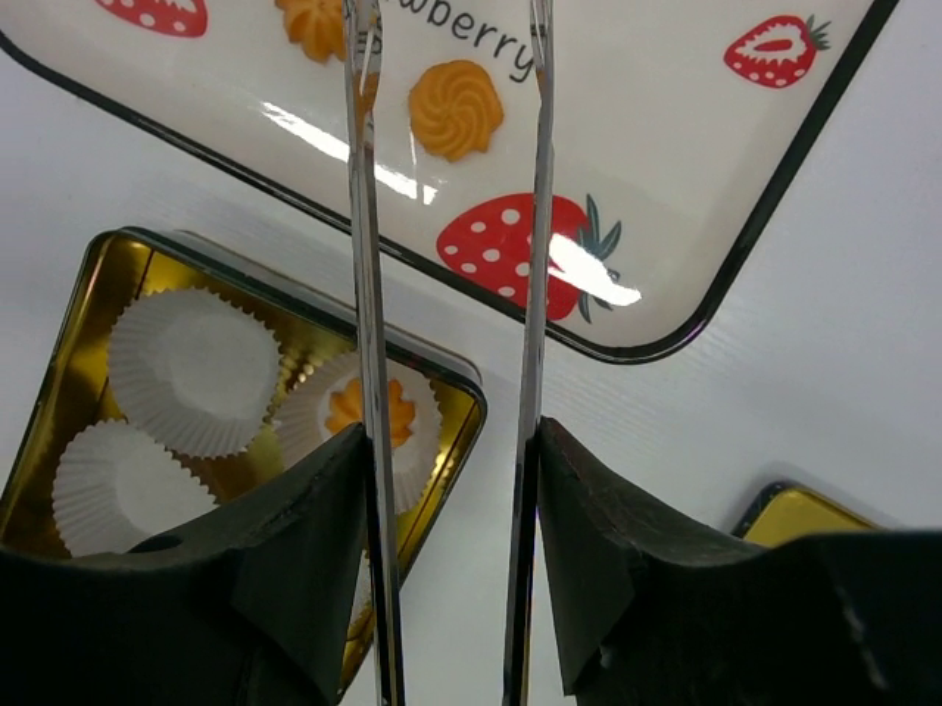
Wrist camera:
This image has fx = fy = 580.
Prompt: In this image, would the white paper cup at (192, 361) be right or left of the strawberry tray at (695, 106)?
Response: left

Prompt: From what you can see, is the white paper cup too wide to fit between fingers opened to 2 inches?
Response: yes

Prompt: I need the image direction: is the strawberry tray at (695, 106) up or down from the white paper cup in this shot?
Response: up

